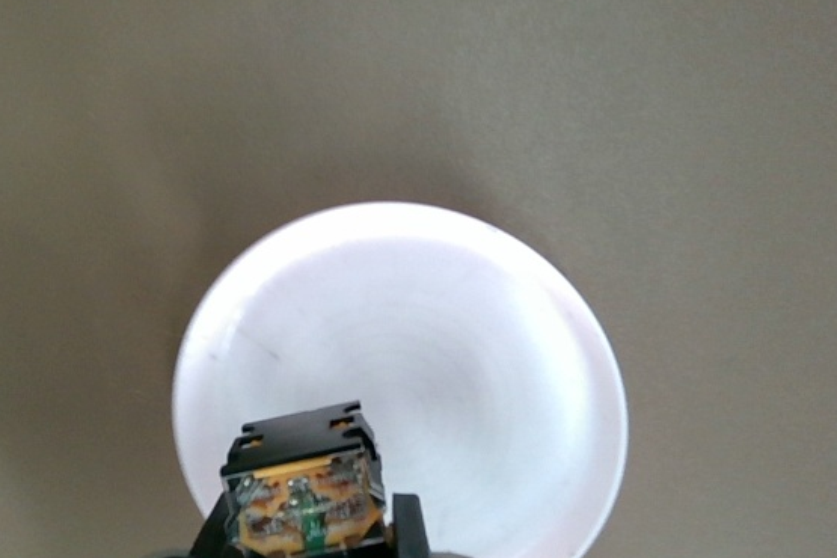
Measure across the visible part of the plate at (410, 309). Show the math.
Actual size ≈ 18.0 cm
Opposite edges: (190, 324), (626, 442)
Size in pixels = √((626 - 190)² + (442 - 324)²) = 452 px
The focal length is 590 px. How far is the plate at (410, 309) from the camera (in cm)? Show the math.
Depth = focal length × actual size / size in pixels = 590 × 18.0 / 452 = 23.5 cm
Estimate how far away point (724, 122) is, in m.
0.21
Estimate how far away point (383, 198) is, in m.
0.24
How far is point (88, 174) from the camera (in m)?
0.26
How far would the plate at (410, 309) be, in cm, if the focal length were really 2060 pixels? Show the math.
Depth = focal length × actual size / size in pixels = 2060 × 18.0 / 452 = 82.0 cm
